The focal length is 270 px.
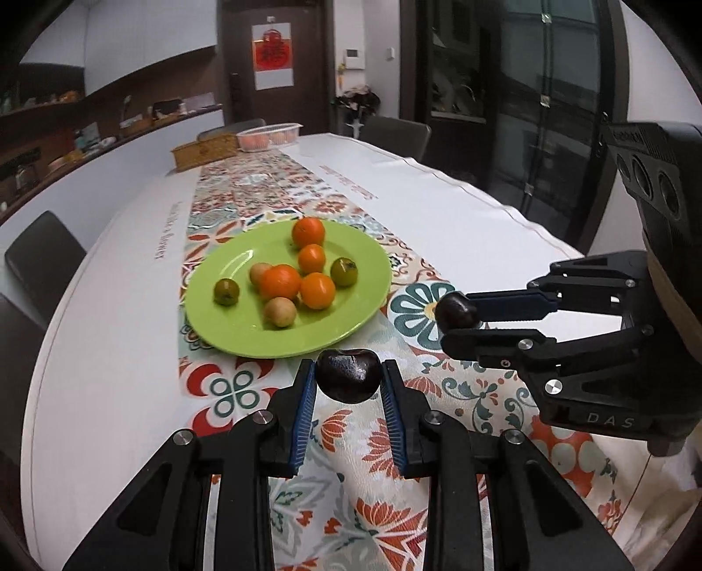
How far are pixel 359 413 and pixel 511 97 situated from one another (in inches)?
62.36

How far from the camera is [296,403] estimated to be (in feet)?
0.296

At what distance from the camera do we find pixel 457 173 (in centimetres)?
216.8

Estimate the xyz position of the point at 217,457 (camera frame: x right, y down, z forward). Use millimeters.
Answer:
(-38, 47, 63)

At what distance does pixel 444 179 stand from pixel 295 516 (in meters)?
0.656

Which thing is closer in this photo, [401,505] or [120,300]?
[401,505]

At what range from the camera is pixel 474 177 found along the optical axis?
214.6 centimetres

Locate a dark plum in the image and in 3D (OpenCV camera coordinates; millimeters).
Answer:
(347,380), at (0, 35, 112)

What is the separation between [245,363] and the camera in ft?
0.704

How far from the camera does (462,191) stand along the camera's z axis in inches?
20.15

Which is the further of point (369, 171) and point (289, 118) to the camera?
point (289, 118)

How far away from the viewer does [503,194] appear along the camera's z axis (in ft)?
4.172

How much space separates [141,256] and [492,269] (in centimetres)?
53.9

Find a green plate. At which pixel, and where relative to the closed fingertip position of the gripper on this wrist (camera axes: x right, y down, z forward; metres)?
(227, 325), offset (-0.109, -0.010, 0.098)

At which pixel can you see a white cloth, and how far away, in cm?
[439,211], 42.9 cm

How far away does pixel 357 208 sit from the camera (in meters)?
0.431

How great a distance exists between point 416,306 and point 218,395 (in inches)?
7.82

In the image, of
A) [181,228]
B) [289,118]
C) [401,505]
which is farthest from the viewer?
[289,118]

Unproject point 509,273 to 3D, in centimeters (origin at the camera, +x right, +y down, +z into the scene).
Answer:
(20.7, -3.2, 30.0)

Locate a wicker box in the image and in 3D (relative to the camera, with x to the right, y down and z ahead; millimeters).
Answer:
[204, 152], at (-543, -554, 807)

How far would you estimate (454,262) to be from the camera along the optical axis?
31.6 centimetres
